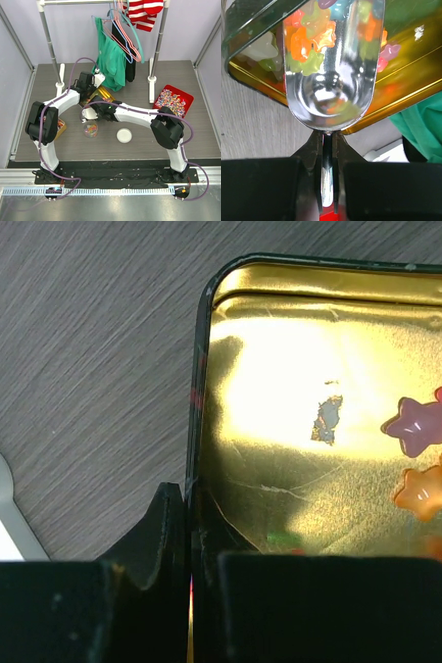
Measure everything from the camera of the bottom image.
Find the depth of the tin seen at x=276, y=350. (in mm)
The tin seen at x=276, y=350 appears at a camera distance of 155 mm.
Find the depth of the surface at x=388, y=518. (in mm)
The surface at x=388, y=518 appears at a camera distance of 161 mm.
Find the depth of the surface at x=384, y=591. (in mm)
The surface at x=384, y=591 appears at a camera distance of 34 mm.
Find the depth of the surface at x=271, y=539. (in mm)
The surface at x=271, y=539 appears at a camera distance of 166 mm.
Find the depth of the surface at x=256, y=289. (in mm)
The surface at x=256, y=289 appears at a camera distance of 151 mm.
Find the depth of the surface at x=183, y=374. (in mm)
The surface at x=183, y=374 appears at a camera distance of 227 mm.
